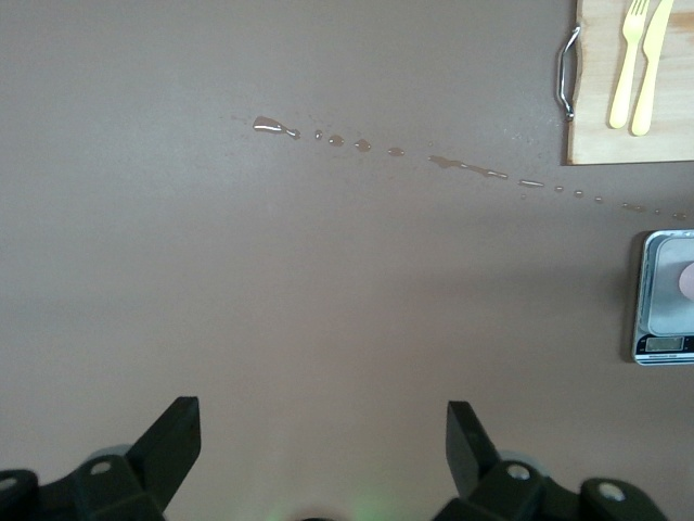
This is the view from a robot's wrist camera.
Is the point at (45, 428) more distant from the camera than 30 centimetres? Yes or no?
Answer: yes
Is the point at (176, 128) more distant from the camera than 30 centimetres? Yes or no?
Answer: yes
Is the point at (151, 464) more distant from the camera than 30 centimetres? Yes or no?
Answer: no
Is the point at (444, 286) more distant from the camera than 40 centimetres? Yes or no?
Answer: yes
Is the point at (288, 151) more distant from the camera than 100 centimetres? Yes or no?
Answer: no
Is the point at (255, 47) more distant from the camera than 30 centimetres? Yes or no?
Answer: yes
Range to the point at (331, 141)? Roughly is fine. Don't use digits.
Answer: fifty-eight centimetres
